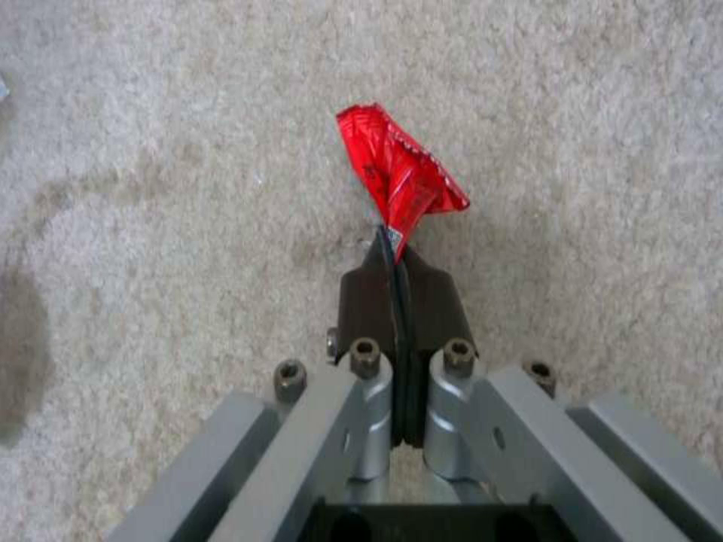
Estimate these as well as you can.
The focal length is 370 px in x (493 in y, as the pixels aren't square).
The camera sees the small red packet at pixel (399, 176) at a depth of 0.123 metres.
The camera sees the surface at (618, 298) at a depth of 0.131 metres.
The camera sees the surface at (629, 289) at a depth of 0.130 metres.
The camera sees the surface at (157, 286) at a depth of 0.147 metres.
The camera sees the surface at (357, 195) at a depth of 0.143 metres.
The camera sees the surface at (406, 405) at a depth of 0.104 metres.
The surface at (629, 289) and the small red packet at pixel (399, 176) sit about 0.089 metres from each other.
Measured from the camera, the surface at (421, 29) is 0.139 metres away.
